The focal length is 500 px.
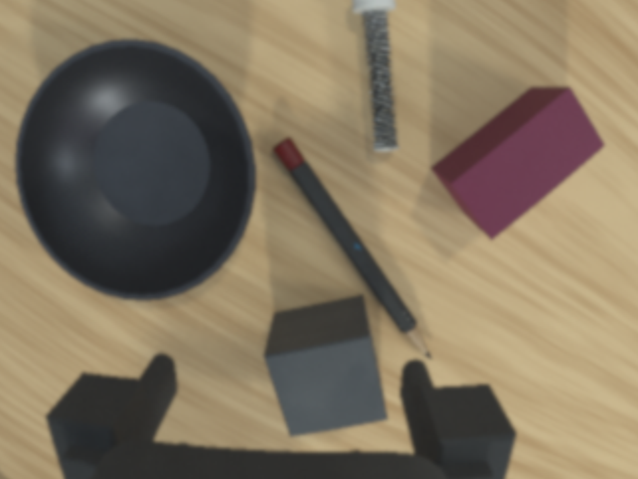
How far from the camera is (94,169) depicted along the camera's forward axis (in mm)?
227

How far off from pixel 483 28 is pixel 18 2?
0.770 ft

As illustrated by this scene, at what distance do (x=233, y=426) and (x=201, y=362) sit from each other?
0.04 meters

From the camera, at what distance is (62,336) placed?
0.852ft

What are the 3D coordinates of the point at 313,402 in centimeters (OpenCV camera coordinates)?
(-0.2, 7.2, 21.3)

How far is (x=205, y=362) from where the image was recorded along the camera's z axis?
0.26 metres

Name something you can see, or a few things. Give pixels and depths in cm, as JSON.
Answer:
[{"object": "block", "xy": [324, 366], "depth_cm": 20.8}, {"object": "bolt", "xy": [378, 54], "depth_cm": 20.1}, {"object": "pencil", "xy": [348, 241], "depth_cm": 23.0}, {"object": "bowl", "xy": [136, 169], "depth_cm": 22.7}]

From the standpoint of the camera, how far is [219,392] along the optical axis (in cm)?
26.6

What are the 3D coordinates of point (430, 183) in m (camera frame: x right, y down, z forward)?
(0.052, -0.026, 0.231)

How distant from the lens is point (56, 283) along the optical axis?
0.820 feet

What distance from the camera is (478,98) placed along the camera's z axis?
0.22 metres

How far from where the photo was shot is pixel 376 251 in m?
0.24

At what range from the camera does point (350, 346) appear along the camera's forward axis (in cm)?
20.5
